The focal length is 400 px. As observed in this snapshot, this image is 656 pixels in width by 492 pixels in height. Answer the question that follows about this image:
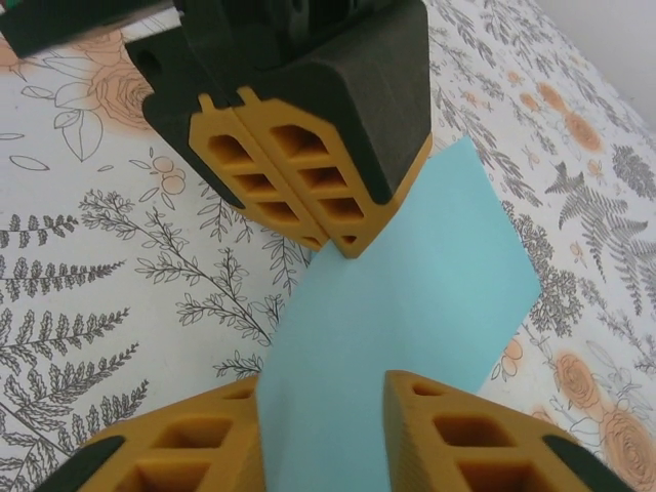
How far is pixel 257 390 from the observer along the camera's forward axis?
0.270 feet

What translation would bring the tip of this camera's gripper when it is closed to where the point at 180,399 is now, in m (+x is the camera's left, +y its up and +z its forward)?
(0.050, -0.017, 0.040)

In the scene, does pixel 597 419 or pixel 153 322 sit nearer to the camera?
pixel 153 322

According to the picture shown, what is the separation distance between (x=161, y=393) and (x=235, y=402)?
2.75 inches

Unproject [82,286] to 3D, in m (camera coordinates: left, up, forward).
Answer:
(0.084, -0.014, 0.136)

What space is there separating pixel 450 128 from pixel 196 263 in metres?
0.190

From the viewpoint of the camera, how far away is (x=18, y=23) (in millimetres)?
83

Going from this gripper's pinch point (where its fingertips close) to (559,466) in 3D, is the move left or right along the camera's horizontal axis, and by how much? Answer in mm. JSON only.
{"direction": "right", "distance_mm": 32}

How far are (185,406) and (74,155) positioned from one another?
0.127 metres

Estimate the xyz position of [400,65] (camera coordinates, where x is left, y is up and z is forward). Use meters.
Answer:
(-0.016, 0.039, 0.088)

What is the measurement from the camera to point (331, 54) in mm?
69

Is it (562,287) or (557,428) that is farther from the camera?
(562,287)

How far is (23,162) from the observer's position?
0.147m

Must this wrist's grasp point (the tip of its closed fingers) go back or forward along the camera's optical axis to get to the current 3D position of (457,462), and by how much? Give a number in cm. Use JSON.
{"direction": "back", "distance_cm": 3.5}

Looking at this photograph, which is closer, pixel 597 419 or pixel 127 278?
pixel 127 278

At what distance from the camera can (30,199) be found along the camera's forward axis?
0.142 metres

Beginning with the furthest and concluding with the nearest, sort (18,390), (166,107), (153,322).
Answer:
(153,322) > (18,390) > (166,107)

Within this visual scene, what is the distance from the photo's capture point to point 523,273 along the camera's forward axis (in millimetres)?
228

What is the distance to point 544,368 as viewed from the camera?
0.204 metres

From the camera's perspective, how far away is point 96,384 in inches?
4.95

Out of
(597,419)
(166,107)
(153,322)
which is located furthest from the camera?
(597,419)

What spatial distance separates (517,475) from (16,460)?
0.128 meters

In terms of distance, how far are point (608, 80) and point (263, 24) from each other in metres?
0.491

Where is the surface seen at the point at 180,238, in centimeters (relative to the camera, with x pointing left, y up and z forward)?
(5.8, 0.3, 15.8)

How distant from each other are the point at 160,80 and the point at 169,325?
88 millimetres

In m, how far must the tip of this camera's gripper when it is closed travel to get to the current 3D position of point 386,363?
0.067

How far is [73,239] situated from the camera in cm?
14.2
